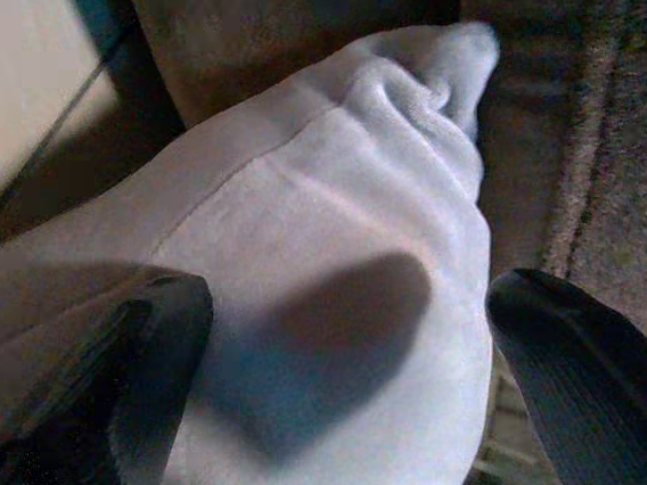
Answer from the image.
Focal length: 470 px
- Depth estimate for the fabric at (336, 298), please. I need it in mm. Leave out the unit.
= 112
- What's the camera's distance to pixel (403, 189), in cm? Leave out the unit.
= 12.8
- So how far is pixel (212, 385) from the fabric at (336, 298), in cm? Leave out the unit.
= 3.4
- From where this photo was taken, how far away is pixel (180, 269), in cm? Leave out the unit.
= 10.8
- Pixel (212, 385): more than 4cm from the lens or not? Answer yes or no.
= Yes.
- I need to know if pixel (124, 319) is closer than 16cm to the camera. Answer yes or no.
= Yes.
